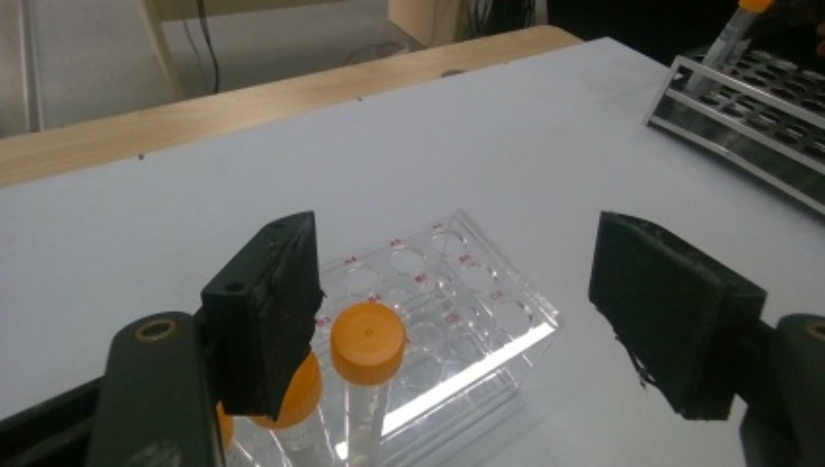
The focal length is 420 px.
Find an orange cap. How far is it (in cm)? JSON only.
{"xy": [368, 339], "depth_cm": 11.4}
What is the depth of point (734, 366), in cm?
7.1
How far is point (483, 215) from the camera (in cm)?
32.7
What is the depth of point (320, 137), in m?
0.374
